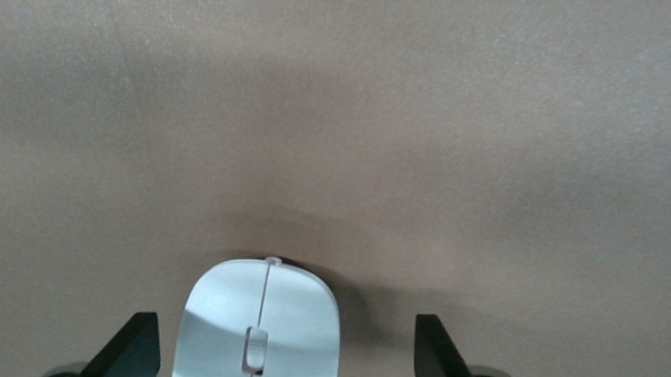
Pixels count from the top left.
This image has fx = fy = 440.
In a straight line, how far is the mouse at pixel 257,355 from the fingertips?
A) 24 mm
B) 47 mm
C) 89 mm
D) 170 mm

A) 24 mm

